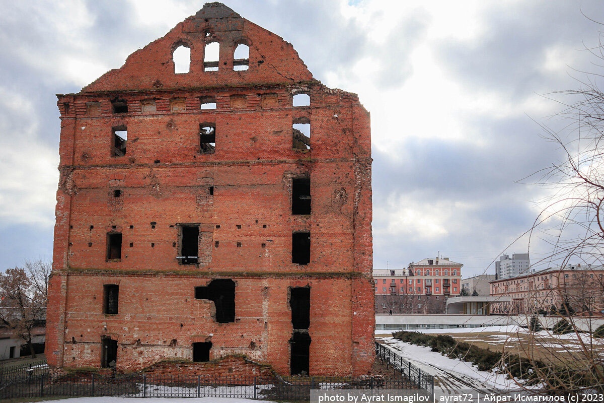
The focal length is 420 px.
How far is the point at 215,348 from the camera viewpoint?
17.7m

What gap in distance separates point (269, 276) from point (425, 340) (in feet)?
54.4

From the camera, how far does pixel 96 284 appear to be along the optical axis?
1878 centimetres

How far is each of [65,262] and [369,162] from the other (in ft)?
47.3

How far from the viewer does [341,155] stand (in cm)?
1867

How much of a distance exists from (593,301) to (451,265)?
80392 mm

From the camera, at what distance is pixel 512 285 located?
6035mm

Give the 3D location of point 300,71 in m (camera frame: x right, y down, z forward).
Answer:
(-0.06, -5.97, 19.41)

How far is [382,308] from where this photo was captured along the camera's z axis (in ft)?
253

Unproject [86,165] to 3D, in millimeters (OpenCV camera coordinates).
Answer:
(-10095, -1665, 19766)

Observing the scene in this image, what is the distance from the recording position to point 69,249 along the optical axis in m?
19.3

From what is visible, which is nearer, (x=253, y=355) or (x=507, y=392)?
(x=507, y=392)

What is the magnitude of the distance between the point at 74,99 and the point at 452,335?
3129 centimetres

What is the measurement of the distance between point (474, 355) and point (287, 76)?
53.4 ft

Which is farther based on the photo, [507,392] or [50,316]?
[50,316]

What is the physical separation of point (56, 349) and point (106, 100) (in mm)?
11463

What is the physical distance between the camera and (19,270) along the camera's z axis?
3091cm

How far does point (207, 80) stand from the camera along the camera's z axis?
19.9 metres

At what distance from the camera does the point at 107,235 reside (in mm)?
19234

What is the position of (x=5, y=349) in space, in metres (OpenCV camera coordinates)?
(-19.71, 9.85, 27.98)
